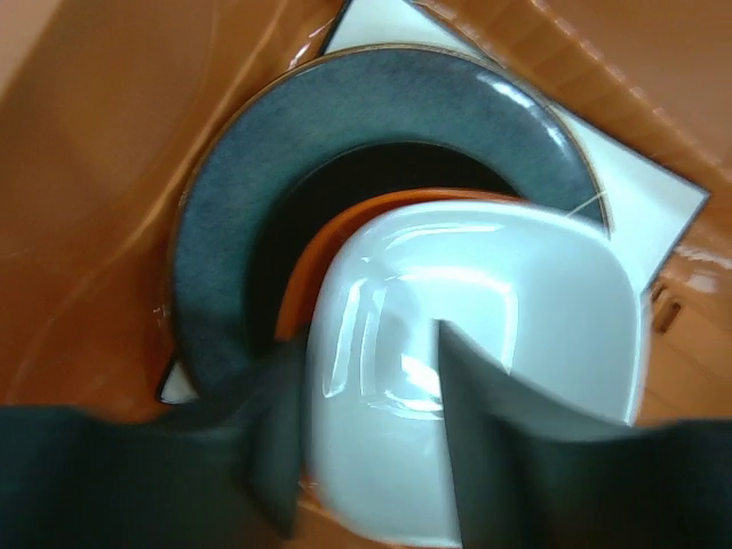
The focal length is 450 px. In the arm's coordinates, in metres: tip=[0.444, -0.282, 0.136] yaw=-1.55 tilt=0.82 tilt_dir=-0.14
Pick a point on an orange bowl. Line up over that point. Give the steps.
Orange bowl: at (305, 279)
Going straight down, the gripper lands at: (374, 332)
Gap right in the picture ≈ -0.023 m
Gap up in the picture ≈ 0.018 m
Picture right, in the arm's axes = (cos(yaw), sin(yaw)) = (cos(-1.55), sin(-1.55)) = (0.021, -1.000)
Picture up, in the arm's axes = (-sin(yaw), cos(yaw)) = (1.000, 0.021)
Move = gap right × picture right + gap up × picture up = -0.023 × (0.021, -1.000) + 0.018 × (1.000, 0.021) = (0.018, 0.023) m
New position = tip + move = (0.444, -0.282) + (0.018, 0.023) = (0.462, -0.259) m
Length of the move = √(0.018² + 0.023²) = 0.029 m
Lined up before the move (within 0.02 m)? 0.029 ≥ 0.02, so no
